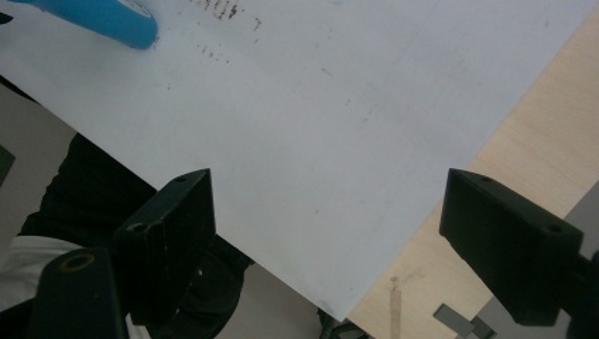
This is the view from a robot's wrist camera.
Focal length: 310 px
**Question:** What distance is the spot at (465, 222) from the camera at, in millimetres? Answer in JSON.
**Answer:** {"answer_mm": 91}

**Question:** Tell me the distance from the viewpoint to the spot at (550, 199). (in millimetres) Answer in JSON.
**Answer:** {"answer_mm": 319}

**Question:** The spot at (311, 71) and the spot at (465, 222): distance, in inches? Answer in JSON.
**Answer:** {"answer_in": 11.1}

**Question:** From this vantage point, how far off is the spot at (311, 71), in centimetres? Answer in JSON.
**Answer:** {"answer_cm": 34.2}

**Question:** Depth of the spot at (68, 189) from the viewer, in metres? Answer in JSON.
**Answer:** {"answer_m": 0.555}

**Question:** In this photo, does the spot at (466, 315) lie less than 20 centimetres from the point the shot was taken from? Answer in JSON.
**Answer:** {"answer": false}

